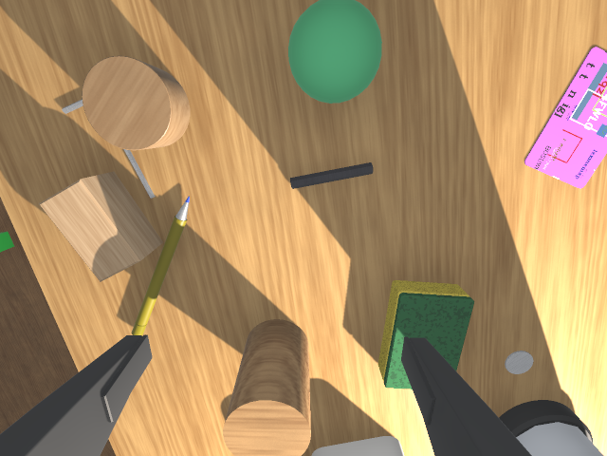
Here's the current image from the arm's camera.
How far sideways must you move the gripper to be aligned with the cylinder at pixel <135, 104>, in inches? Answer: Left 3.7in.
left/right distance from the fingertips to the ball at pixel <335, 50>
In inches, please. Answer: Right 1.0in.
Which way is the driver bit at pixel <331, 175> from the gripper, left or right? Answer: Right.
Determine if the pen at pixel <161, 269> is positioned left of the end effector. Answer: Yes.
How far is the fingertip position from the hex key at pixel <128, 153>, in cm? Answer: 19.6cm.
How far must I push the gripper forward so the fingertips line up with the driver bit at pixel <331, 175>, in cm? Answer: 14.2cm.
